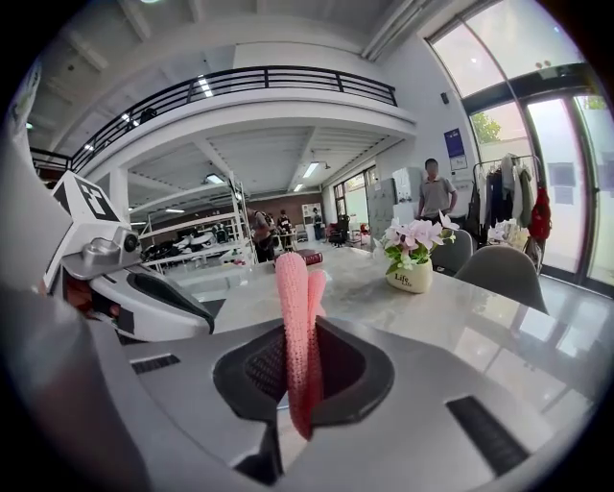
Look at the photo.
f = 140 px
How far apart, point to point, are the spot at <278, 134> and the spot at <299, 291>? I need it in metres.
Answer: 3.17 meters
How far apart, point to point, are the spot at <239, 266> and the cloth @ <292, 317>? I need it in metres.
Answer: 2.34 meters
How far apart, point to point, are the spot at <406, 254> and the spot at <342, 147>? I need it in metres.
Answer: 3.89 meters
